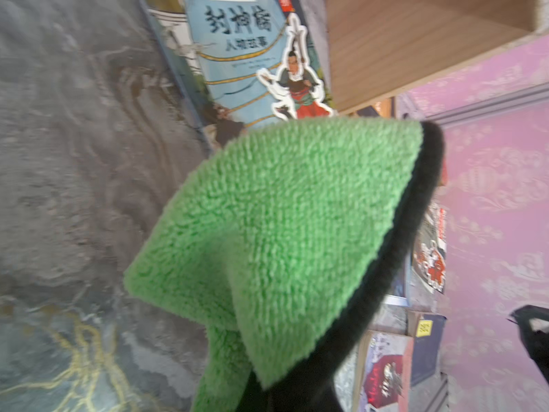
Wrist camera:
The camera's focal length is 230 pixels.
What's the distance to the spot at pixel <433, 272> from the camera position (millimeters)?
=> 558 millimeters
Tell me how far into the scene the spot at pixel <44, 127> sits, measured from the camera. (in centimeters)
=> 13.4 centimeters
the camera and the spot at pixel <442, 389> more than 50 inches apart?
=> nope
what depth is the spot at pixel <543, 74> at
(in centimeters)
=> 52.6 centimeters
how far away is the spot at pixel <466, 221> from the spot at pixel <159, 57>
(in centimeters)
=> 83.5 centimeters
